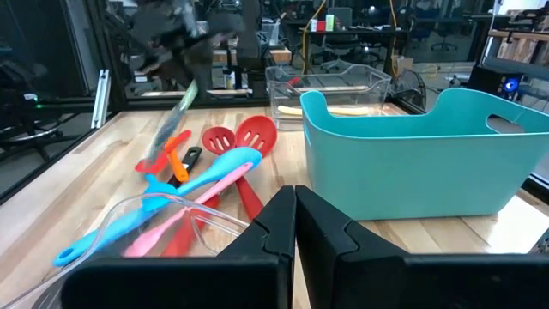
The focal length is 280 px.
**Question:** How far does the camera sit from the spot at pixel (199, 136) in cm?
**Answer:** Its depth is about 58cm.

**Question:** Say the depth of the spot at pixel (219, 177). Answer in cm.
**Answer:** Looks like 38cm.

**Question:** Which is further off, the spot at pixel (402, 149) or the spot at pixel (413, 29)?
**Answer:** The spot at pixel (413, 29) is deeper.

**Question:** Please tell me the depth of the spot at pixel (359, 152) as seen from the camera. Answer in cm.
**Answer:** Around 28cm.

**Question:** Estimate how far from the lens the spot at pixel (159, 58) is. Answer in cm.
**Answer:** The spot at pixel (159, 58) sits about 42cm away.

